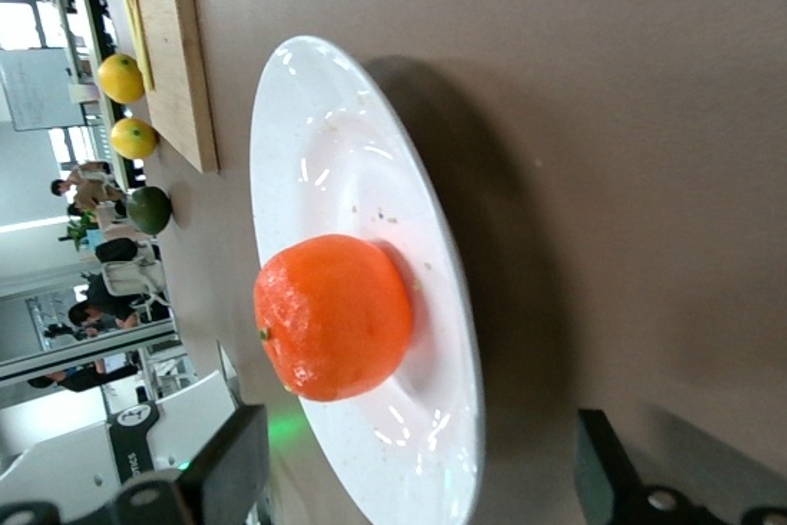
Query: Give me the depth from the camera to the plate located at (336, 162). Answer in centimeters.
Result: 26.8 cm from the camera.
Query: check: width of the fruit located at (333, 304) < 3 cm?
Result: No.
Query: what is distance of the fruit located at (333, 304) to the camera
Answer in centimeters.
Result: Maybe 21.8 cm.
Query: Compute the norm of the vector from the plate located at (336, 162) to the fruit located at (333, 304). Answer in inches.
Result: About 3.1 in, straight-line.
